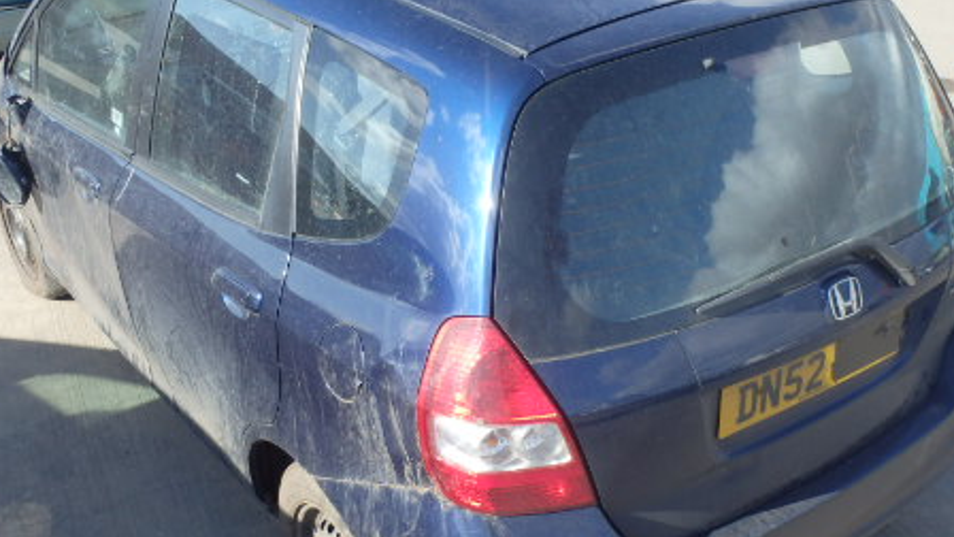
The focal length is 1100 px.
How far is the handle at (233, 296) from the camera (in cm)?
226.1
